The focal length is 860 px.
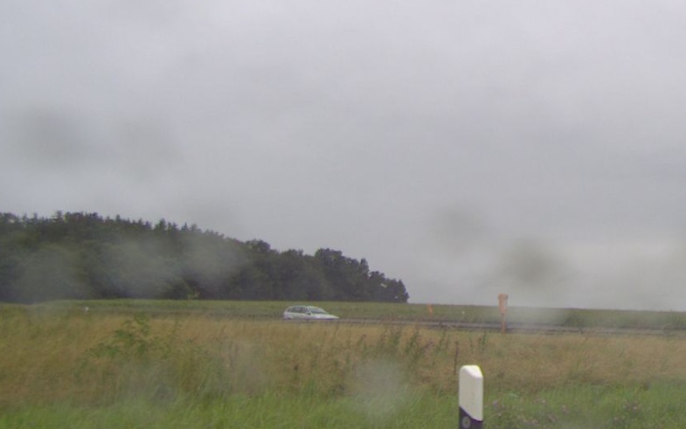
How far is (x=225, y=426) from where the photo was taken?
26.9 feet

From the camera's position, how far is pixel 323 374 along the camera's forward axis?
12205 mm

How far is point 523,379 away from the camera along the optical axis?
10906 mm

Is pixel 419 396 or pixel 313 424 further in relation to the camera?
pixel 419 396

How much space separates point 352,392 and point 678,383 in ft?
14.3

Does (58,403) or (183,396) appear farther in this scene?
(183,396)

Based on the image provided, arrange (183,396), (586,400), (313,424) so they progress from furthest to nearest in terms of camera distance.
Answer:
(183,396)
(586,400)
(313,424)

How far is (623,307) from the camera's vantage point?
48075 millimetres

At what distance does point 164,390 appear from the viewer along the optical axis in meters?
10.6

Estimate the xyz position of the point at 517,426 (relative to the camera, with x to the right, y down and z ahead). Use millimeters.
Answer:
(1617, 1888, 7719)

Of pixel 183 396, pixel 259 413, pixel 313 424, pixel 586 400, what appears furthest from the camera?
pixel 183 396

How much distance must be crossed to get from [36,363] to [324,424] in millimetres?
5507

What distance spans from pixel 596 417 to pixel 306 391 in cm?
360

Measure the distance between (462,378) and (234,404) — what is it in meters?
3.43

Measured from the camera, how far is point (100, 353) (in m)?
11.3

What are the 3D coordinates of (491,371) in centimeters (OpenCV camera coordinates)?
(216, 217, 1217)

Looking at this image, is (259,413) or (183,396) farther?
(183,396)

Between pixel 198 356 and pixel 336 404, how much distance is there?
3015 millimetres

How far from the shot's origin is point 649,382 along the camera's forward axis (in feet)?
37.3

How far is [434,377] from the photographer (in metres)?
11.6

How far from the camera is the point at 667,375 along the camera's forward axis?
12344 millimetres

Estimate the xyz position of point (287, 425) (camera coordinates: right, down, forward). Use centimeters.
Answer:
(-55, 203, 867)

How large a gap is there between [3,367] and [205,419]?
15.6ft
